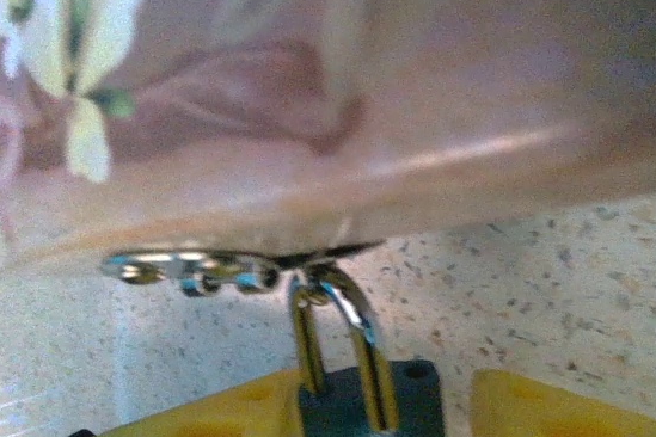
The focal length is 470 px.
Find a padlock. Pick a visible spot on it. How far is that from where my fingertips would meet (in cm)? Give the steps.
Where the fingertips would meet: at (388, 392), depth ≈ 9.3 cm
Padlock: at (371, 416), depth ≈ 7.7 cm
Ahead = object depth - fingertip depth = 7.7 - 9.3 = -1.6 cm
Right of the fingertips ≈ -0.3 cm
Down from the fingertips ≈ -0.2 cm
Distance = √(ahead² + right² + down²) = √((-1.6)² + (-0.3)² + (-0.2)²) = 1.6 cm
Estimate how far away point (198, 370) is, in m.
0.177
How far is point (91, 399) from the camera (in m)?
0.230
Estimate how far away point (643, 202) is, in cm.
9.1
